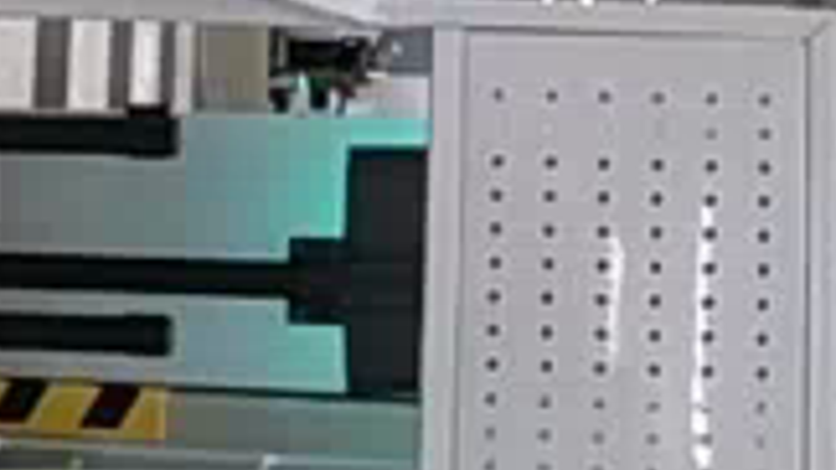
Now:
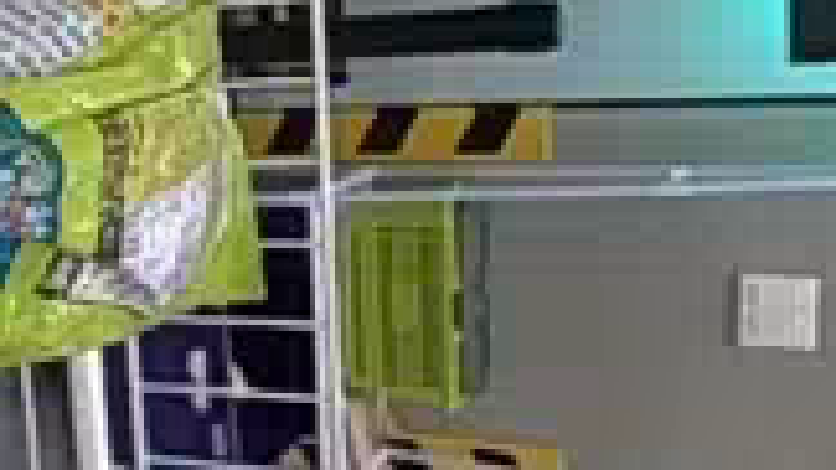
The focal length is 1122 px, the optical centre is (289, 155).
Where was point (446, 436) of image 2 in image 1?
out of view
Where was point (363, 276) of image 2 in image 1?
out of view
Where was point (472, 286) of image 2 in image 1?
out of view
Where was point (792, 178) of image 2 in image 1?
out of view
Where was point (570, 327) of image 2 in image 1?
out of view
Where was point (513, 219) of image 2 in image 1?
out of view
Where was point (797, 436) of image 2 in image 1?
out of view
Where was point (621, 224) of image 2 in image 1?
out of view
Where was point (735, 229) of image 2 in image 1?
out of view
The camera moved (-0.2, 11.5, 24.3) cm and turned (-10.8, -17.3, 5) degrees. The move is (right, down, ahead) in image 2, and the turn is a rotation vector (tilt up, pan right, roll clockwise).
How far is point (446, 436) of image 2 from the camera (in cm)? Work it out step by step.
Same point in image 1: out of view, so can't triangulate
Estimated depth ≈ 208.2 cm
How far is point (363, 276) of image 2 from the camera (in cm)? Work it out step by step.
Same point in image 1: out of view, so can't triangulate
Estimated depth ≈ 176.4 cm
